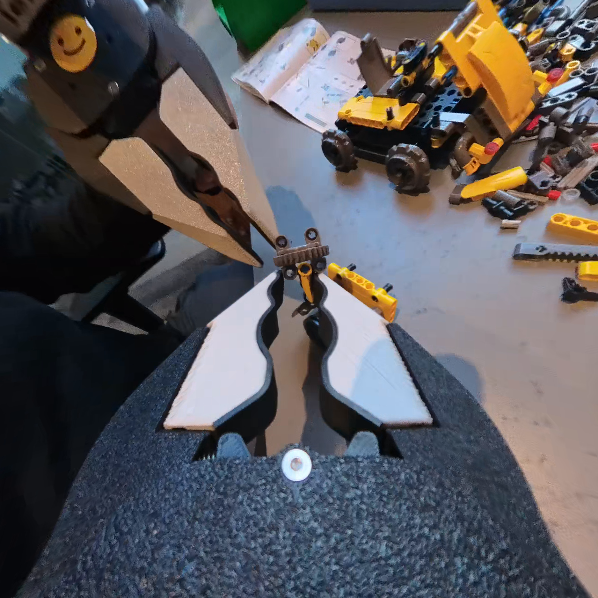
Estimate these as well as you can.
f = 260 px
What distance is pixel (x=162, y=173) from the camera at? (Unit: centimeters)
roughly 14 cm
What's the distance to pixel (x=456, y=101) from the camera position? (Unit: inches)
roughly 8 in
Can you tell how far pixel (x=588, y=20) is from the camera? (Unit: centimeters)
roughly 20 cm
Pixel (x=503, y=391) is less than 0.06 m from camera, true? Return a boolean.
false
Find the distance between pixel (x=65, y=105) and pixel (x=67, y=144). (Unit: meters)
roughly 0.02 m
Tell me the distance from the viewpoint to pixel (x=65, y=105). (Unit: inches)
roughly 5 in
